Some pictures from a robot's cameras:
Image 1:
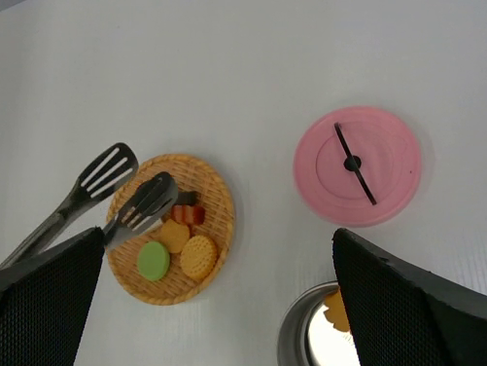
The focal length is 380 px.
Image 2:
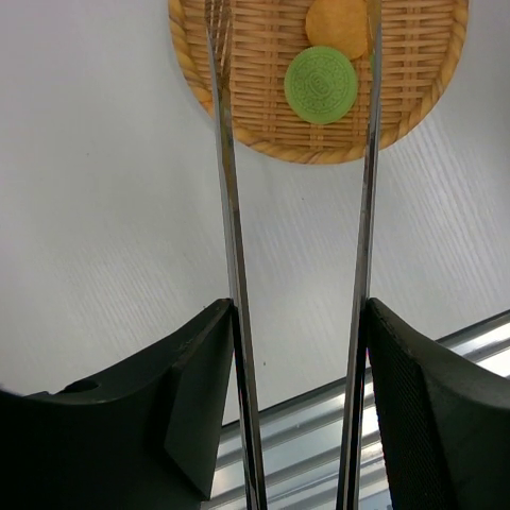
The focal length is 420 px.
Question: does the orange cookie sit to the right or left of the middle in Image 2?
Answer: right

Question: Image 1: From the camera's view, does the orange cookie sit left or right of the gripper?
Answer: right

